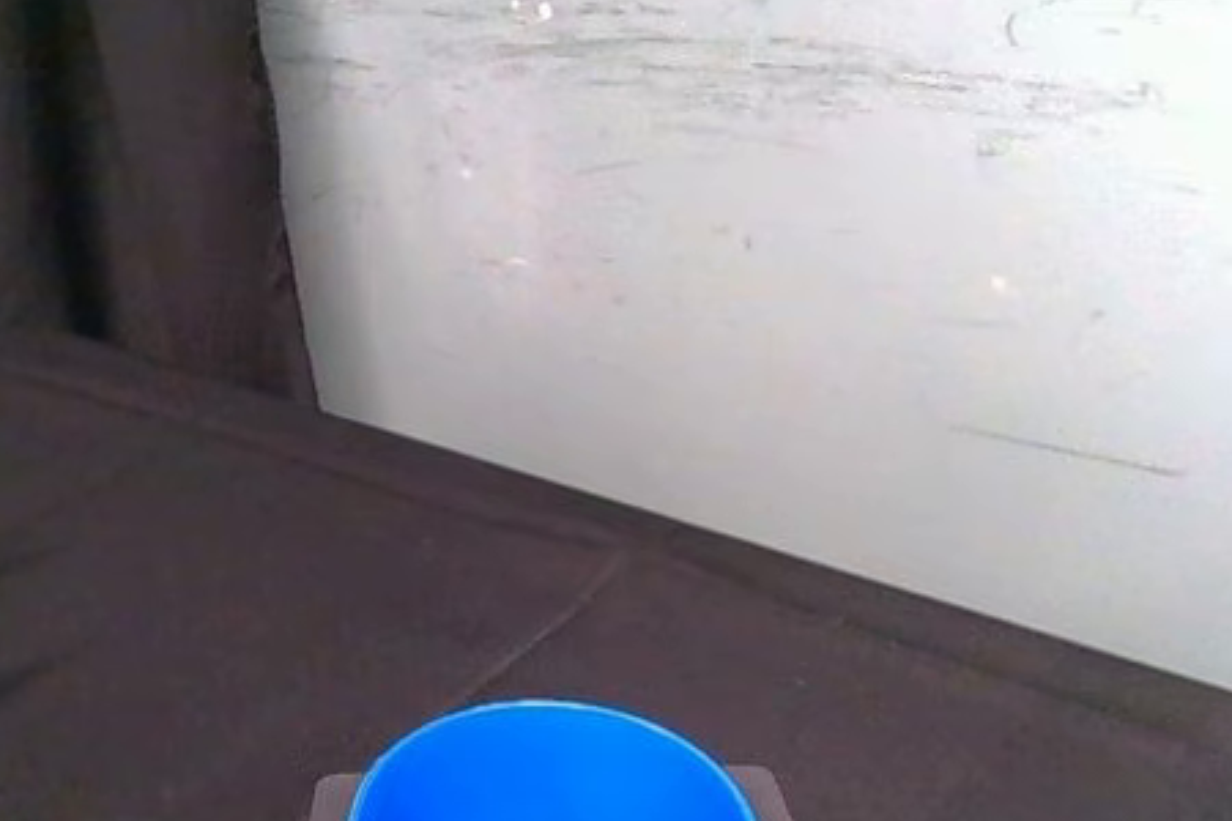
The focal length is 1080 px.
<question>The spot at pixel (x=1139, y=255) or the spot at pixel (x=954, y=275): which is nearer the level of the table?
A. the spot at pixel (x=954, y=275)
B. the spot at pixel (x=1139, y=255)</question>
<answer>A</answer>
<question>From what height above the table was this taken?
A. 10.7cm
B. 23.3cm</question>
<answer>B</answer>
